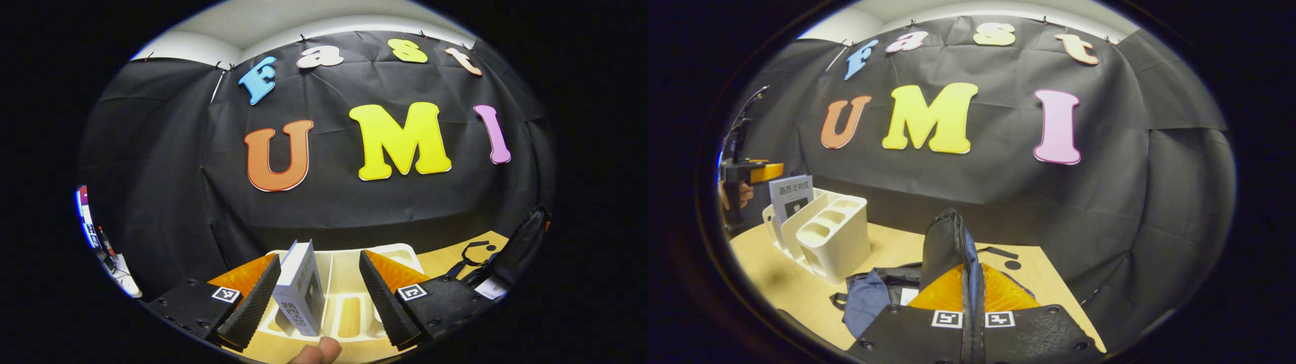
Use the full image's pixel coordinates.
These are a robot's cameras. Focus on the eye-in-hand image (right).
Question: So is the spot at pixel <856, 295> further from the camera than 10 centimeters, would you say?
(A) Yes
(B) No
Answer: A

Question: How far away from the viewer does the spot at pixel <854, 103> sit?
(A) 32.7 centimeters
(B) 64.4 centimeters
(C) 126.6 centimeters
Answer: B

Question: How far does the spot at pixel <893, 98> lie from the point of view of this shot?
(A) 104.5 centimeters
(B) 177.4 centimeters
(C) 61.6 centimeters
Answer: C

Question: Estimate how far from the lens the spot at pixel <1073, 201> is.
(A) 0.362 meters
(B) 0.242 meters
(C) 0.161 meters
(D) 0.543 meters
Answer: D

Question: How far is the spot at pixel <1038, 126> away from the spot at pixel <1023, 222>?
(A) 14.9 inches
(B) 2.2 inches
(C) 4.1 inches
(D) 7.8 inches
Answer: A

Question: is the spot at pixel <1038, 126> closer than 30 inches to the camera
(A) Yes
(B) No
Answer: A

